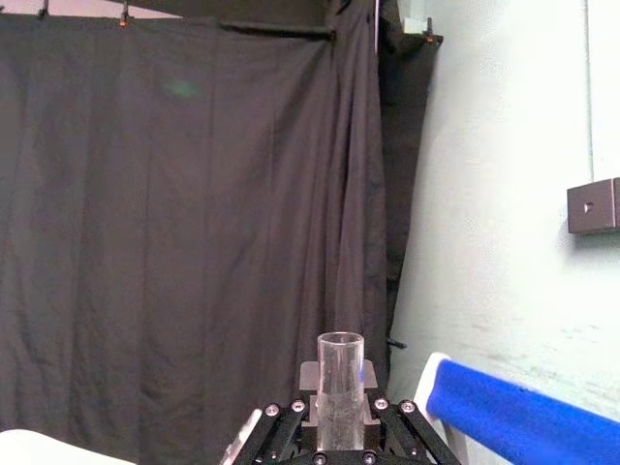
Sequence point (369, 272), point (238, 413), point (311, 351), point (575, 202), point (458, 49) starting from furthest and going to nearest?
point (458, 49)
point (238, 413)
point (311, 351)
point (369, 272)
point (575, 202)

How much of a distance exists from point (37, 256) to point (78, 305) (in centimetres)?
20.3

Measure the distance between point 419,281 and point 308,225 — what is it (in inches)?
16.45

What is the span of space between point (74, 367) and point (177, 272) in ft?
1.335

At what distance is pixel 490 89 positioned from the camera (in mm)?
1006

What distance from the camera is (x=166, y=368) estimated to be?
43.82 inches

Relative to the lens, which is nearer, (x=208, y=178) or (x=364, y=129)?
(x=364, y=129)

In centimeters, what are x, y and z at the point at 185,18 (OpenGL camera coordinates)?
(-42.6, 73.1, -125.5)

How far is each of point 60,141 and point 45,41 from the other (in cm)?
35.3

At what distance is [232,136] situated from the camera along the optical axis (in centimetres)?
120.9

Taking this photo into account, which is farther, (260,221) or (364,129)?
(260,221)

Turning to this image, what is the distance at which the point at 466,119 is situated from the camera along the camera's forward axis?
1090 mm

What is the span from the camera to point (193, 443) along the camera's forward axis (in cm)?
108.1

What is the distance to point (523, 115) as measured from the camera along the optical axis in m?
0.889

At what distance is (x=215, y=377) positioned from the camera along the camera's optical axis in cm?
110.4

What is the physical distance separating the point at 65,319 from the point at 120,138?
0.579 meters

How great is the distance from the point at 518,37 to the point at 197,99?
3.049 ft

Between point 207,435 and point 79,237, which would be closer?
point 207,435

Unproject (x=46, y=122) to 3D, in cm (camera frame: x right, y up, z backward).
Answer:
(-85.1, 37.1, -120.5)

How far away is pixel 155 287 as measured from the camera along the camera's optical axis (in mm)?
1141

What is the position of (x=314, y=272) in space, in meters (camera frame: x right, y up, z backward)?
(0.001, -0.092, -1.034)

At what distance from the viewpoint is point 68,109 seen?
3.973 feet

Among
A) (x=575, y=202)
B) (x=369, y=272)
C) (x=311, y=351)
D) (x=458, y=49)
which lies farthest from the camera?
(x=458, y=49)
